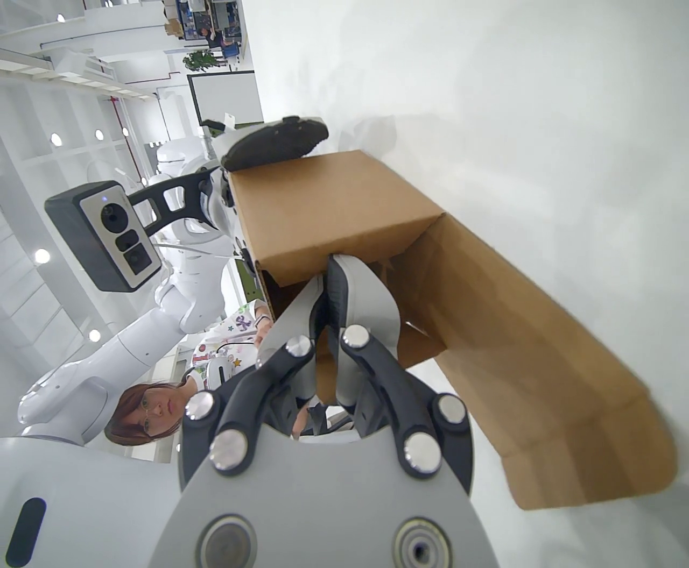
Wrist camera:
Of the pair the point at x=93, y=108 and the point at x=345, y=154, the one farther out is the point at x=93, y=108.
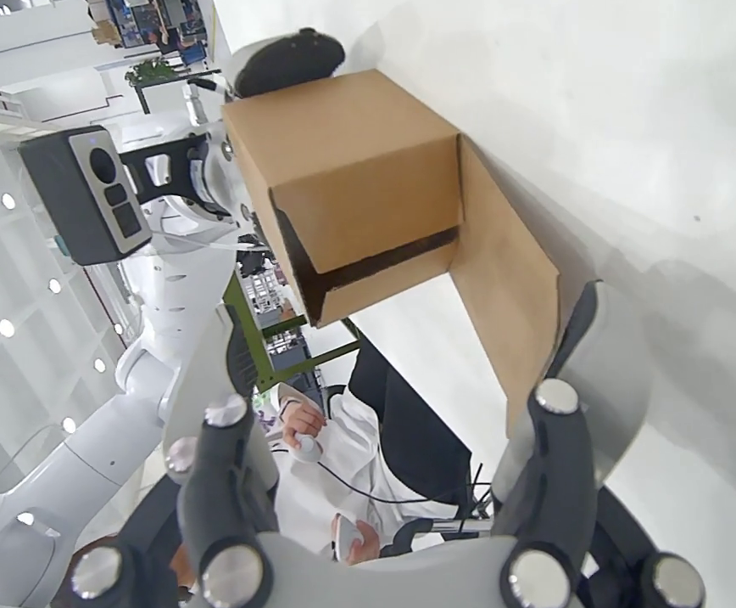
Of the pair the point at x=75, y=384 and the point at x=421, y=118, the one farther out is the point at x=75, y=384.
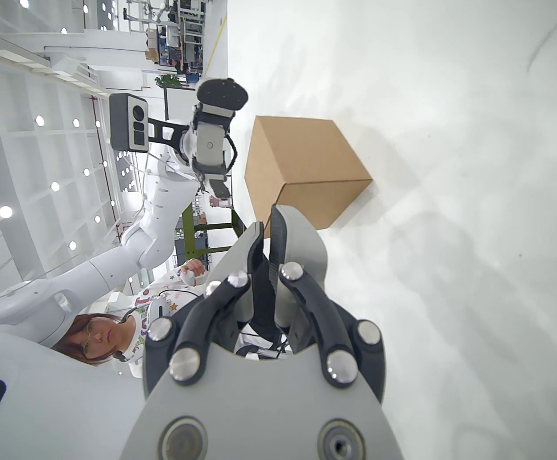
Of the pair the point at x=459, y=147 and the point at x=360, y=292, the one farther out is the point at x=360, y=292.
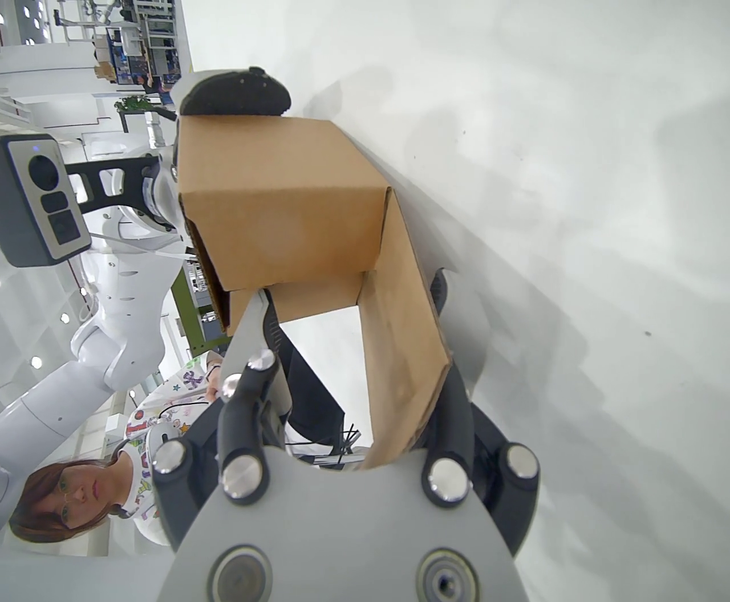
Of the pair the point at x=90, y=389 and the point at x=251, y=166, the one farther out is the point at x=90, y=389.
